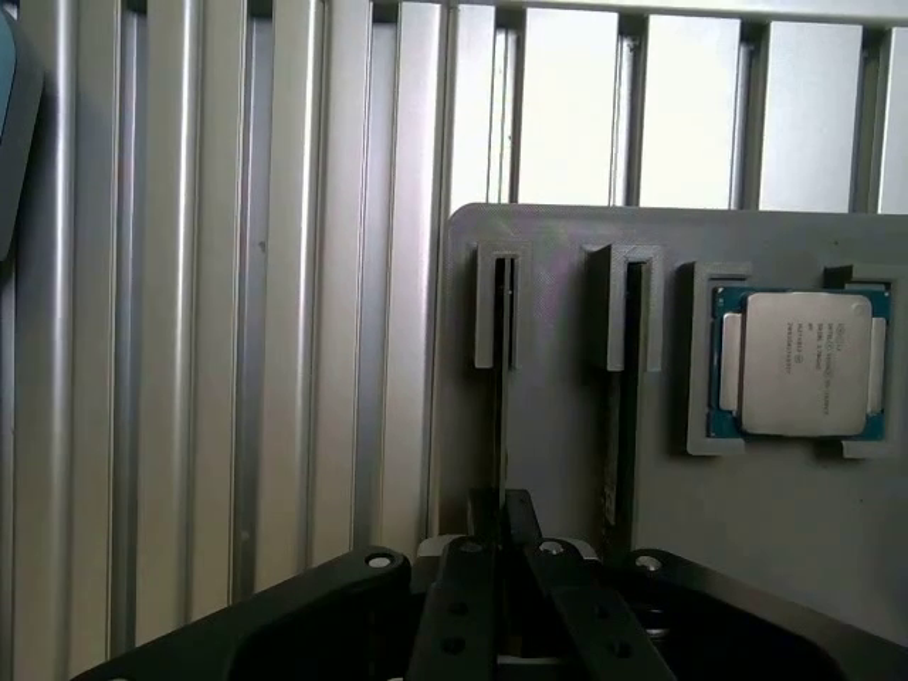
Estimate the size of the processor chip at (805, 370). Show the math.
True span ≈ 4.2 cm
Edges: (804, 436), (808, 293)
Span in the image = √((808 - 804)² + (436 - 293)²) = 143 px
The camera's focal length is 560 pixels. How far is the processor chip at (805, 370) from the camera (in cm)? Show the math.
Distance = focal length × true span / span in the image = 560 × 4.2 / 143 = 16.4 cm
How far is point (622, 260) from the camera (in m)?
0.151
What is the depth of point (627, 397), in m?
0.157
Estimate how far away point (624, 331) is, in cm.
15.3
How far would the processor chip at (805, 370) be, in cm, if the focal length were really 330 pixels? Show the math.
Distance = focal length × true span / span in the image = 330 × 4.2 / 143 = 9.7 cm
